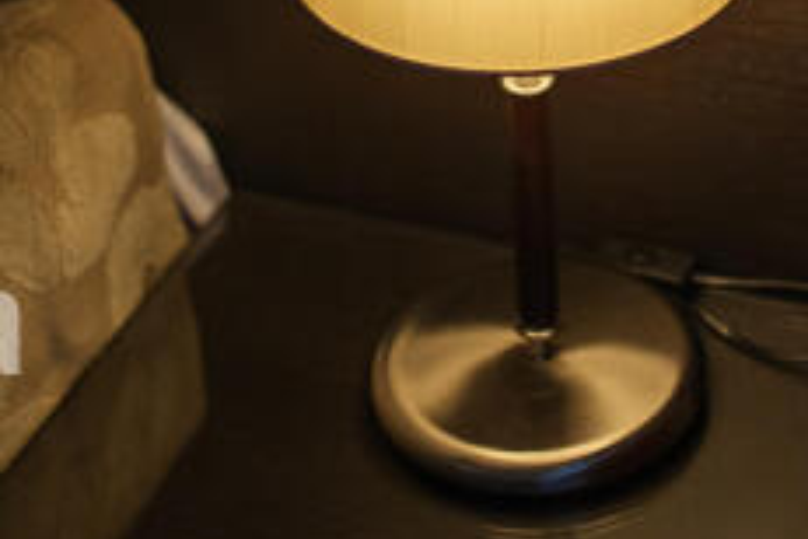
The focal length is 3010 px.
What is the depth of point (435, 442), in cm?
143.7
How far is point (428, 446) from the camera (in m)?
1.44
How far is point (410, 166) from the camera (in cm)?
161.8
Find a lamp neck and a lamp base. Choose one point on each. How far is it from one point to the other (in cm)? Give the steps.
Lamp neck: pixel (533, 211), depth ≈ 143.9 cm
Lamp base: pixel (533, 393), depth ≈ 145.8 cm
Offset across the image ≈ 9.0 cm
Depth offset = 145.8 − 143.9 = 1.9 cm
Straight-line distance = √(offset across the image² + depth offset²) = √(9.0² + 1.9²) = 9.2 cm
